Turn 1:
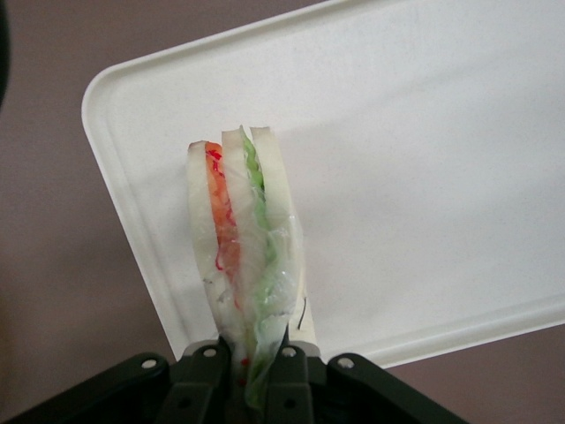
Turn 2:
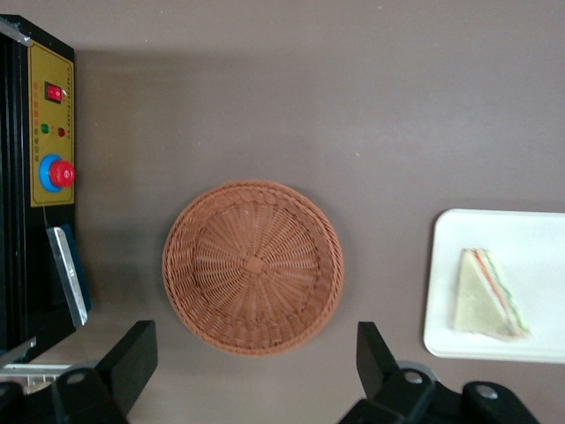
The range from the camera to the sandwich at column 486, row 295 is 59.7 centimetres.
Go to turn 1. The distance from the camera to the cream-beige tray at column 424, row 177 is 24.7 centimetres.
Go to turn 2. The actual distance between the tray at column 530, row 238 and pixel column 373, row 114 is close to 34.3 centimetres.
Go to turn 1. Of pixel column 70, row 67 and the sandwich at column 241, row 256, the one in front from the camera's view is the sandwich at column 241, row 256.
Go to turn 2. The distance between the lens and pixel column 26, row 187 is 46.8 centimetres.
